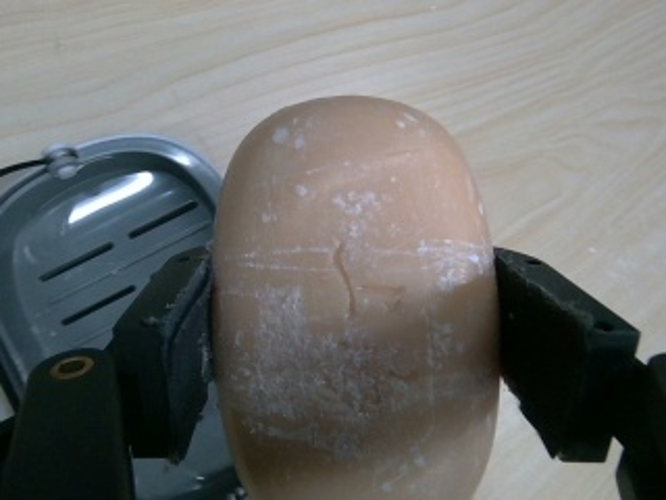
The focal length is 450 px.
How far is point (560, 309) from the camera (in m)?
0.071
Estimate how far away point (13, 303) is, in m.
0.170
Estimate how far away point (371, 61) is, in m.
0.251
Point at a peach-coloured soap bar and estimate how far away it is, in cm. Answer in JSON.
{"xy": [356, 369], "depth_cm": 7.1}
